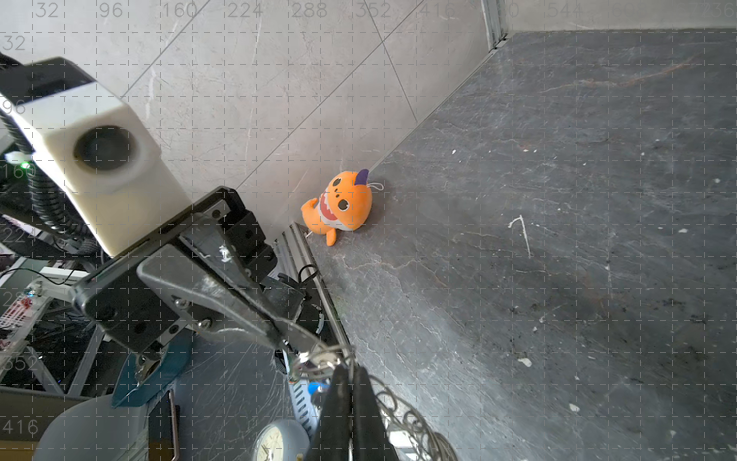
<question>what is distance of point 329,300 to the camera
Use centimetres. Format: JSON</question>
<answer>{"result_cm": 52.2}</answer>
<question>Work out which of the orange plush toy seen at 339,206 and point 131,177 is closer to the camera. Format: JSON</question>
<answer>{"result": "point 131,177"}</answer>
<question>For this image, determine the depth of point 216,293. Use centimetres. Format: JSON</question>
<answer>{"result_cm": 13.1}</answer>
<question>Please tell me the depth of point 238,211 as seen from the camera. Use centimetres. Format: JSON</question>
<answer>{"result_cm": 19.2}</answer>
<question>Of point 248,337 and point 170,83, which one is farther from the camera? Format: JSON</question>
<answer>{"result": "point 170,83"}</answer>
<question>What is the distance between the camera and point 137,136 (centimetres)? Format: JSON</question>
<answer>{"result_cm": 11.4}</answer>
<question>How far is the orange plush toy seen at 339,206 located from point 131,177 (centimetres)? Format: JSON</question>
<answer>{"result_cm": 41.4}</answer>
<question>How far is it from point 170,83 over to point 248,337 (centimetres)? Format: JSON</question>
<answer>{"result_cm": 56.7}</answer>
